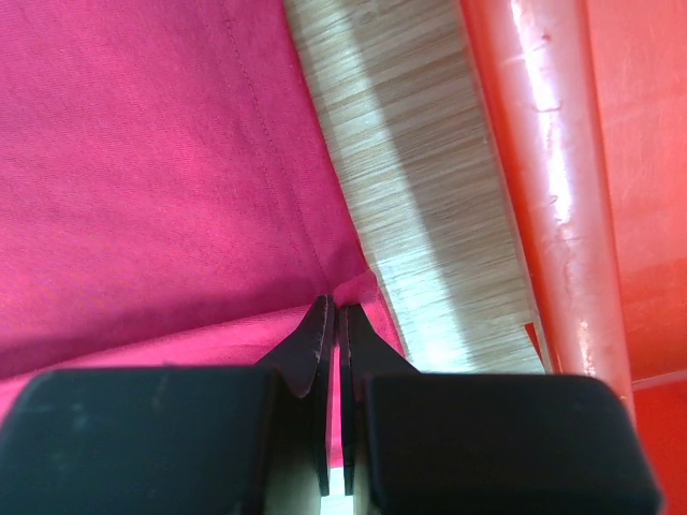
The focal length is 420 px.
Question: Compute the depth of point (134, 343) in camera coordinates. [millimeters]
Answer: That's 181 mm.

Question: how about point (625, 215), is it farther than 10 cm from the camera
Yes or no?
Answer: yes

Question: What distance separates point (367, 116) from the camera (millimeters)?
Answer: About 132 mm from the camera.

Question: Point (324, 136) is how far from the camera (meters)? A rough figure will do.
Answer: Roughly 0.14 m.

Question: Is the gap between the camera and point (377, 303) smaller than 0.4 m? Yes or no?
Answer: yes

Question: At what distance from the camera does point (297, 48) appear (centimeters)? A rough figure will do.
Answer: Around 12 cm.

